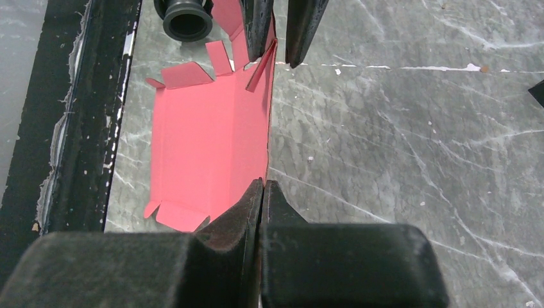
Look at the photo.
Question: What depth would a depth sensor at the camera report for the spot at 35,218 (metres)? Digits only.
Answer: 0.301

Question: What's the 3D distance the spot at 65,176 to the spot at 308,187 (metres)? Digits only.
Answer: 0.275

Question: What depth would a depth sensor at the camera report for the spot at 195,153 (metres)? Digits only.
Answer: 0.263

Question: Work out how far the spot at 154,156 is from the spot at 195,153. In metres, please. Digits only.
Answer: 0.064

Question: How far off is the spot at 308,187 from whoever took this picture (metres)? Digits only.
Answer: 0.308

